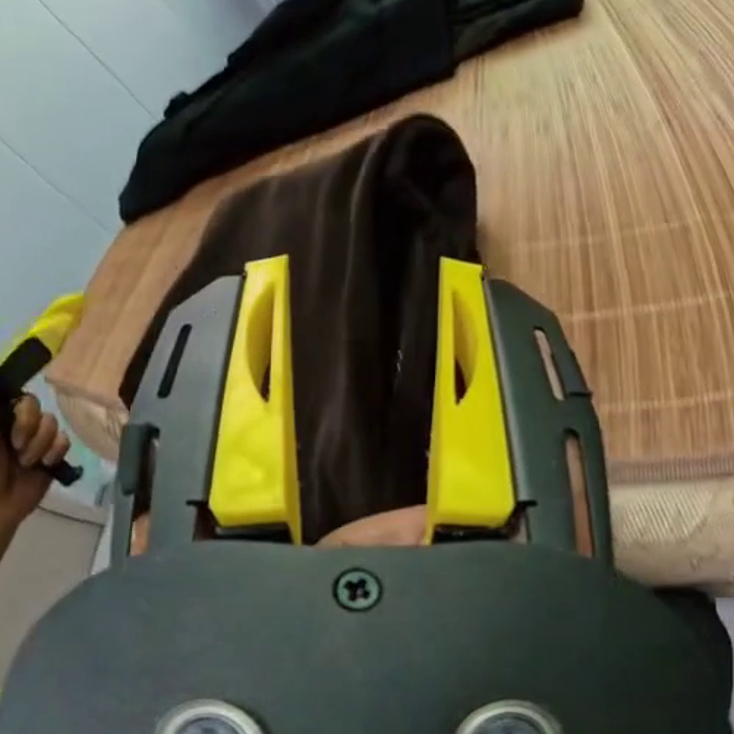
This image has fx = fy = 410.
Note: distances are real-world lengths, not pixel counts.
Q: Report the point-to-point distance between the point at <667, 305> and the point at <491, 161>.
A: About 23.9 cm.
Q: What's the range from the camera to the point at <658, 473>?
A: About 20.5 cm.
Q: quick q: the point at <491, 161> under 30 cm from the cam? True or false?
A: False.
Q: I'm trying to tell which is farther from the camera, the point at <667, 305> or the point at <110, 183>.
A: The point at <110, 183>.
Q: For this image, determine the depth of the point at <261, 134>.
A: About 64.4 cm.
